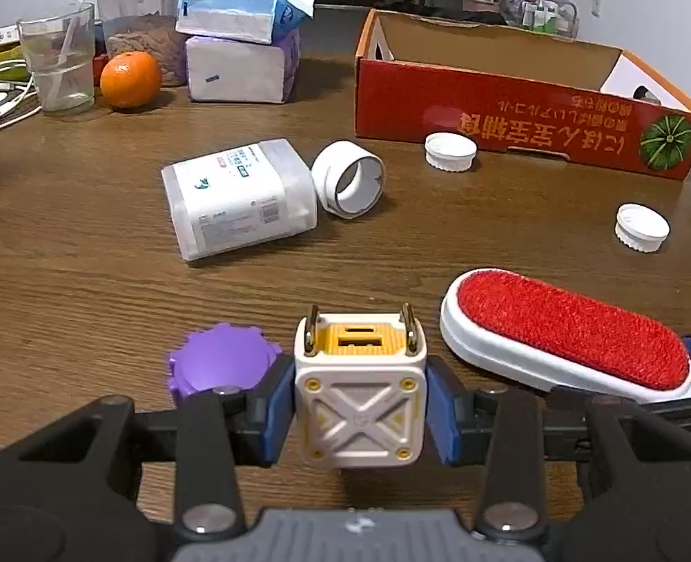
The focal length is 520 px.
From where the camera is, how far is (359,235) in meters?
0.33

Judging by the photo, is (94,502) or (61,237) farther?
(61,237)

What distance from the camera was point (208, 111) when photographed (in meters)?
0.47

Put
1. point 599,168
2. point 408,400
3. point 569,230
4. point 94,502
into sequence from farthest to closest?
point 599,168 → point 569,230 → point 408,400 → point 94,502

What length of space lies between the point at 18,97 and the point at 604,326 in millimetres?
625

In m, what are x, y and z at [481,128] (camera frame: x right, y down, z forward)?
(0.115, -0.128, 0.412)

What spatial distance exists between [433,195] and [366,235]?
0.07m

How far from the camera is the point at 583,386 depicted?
0.702 ft

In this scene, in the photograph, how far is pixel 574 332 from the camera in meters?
0.23

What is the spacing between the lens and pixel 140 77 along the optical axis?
17.74 inches

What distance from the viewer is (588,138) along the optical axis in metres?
0.41

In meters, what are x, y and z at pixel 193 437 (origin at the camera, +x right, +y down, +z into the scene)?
(-0.027, 0.028, 0.085)

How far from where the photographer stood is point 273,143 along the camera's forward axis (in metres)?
0.32

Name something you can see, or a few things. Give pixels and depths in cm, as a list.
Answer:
- charger cube [360,402]: 13.9 cm
- wooden table [54,278]: 27.9 cm

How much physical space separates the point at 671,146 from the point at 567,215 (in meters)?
0.16

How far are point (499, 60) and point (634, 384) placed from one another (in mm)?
496

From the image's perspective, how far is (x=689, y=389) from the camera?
0.21m

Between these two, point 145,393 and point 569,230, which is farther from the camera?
point 569,230
